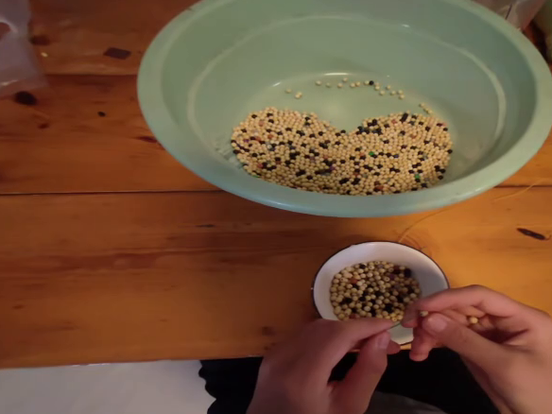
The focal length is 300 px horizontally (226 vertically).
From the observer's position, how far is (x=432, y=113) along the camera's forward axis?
1.176 feet

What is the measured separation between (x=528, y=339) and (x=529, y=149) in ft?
0.603

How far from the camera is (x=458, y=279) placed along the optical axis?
0.255m

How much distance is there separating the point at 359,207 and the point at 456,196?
0.070 metres

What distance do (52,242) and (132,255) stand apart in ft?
0.269

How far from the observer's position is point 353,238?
298 millimetres

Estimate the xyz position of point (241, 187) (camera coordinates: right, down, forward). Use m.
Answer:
(-0.022, -0.017, 0.227)

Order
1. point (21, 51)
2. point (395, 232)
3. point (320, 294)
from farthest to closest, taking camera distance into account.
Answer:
1. point (21, 51)
2. point (395, 232)
3. point (320, 294)

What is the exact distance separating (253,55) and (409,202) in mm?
310

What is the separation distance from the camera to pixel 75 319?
0.301 metres

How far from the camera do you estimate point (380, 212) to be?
200mm

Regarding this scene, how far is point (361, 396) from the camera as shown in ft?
0.451

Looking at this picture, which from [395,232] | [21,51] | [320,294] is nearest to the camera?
[320,294]

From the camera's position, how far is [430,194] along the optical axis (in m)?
0.197

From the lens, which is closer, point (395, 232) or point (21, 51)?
point (395, 232)

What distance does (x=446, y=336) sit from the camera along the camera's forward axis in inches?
5.62

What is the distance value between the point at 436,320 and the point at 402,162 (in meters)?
0.243

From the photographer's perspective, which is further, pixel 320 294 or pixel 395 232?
pixel 395 232

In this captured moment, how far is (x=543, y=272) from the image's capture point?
0.795 ft

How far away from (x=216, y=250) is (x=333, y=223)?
125mm

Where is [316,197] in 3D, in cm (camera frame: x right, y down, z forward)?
(2.9, -0.9, 21.2)

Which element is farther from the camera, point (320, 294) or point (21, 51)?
point (21, 51)

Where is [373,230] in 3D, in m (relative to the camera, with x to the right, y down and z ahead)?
(0.100, 0.031, 0.296)
